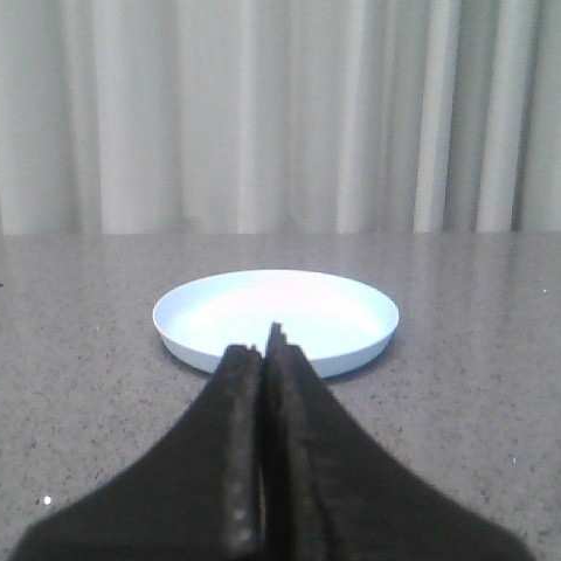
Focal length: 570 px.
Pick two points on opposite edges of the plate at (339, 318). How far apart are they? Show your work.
Real size: about 17.8 cm
Edges: (153, 317), (395, 327)
Size in the image = sqrt((395 - 153)^2 + (327 - 317)^2) = 242 px
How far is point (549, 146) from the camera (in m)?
0.764
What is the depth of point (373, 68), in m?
0.708
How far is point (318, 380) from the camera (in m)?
0.102
